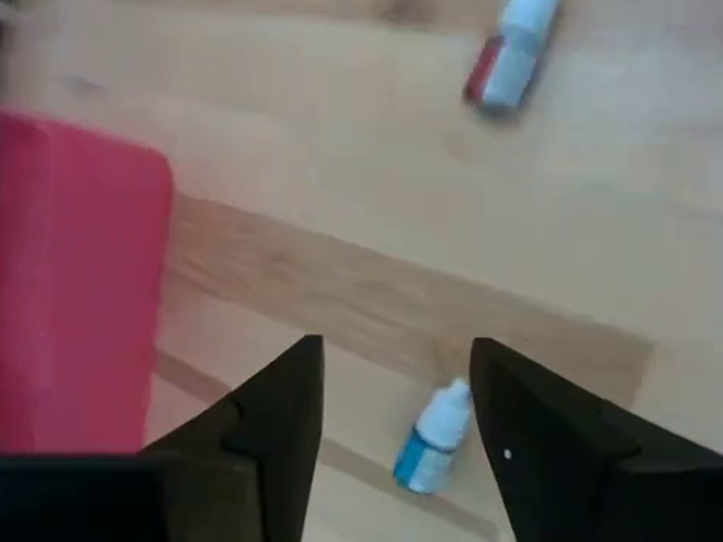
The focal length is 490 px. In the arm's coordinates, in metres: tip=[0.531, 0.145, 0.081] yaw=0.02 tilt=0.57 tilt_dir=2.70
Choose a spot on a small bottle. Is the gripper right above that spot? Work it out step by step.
Small bottle: at (424, 459)
Where the gripper would land: (498, 299)
Offset right in the picture ≈ -0.021 m
Offset up in the picture ≈ -0.062 m
Picture right, in the arm's axes = (cos(yaw), sin(yaw)) = (cos(0.02), sin(0.02)) = (1.000, 0.020)
Picture up, in the arm's axes = (-sin(yaw), cos(yaw)) = (-0.020, 1.000)
Move = offset right × picture right + offset up × picture up = -0.021 × (1.000, 0.020) + (-0.062) × (-0.020, 1.000) = (-0.020, -0.062) m
Goal = tip + move = (0.531, 0.145) + (-0.020, -0.062) = (0.511, 0.083) m
Length of the move = √((-0.020)² + (-0.062)²) = 0.065 m
Lined up (within 0.02 m)? 0.065 ≥ 0.02, so no
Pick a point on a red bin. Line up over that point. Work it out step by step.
Red bin: at (23, 202)
Where the gripper would land: (498, 299)
Offset right in the picture ≈ -0.294 m
Offset up in the picture ≈ 0.039 m
Picture right, in the arm's axes = (cos(yaw), sin(yaw)) = (cos(0.02), sin(0.02)) = (1.000, 0.020)
Picture up, in the arm's axes = (-sin(yaw), cos(yaw)) = (-0.020, 1.000)
Move = offset right × picture right + offset up × picture up = -0.294 × (1.000, 0.020) + 0.039 × (-0.020, 1.000) = (-0.295, 0.033) m
Goal = tip + move = (0.531, 0.145) + (-0.295, 0.033) = (0.236, 0.178) m
Length of the move = √((-0.295)² + 0.033²) = 0.297 m
Lined up before the move (within 0.02 m)? 0.297 ≥ 0.02, so no
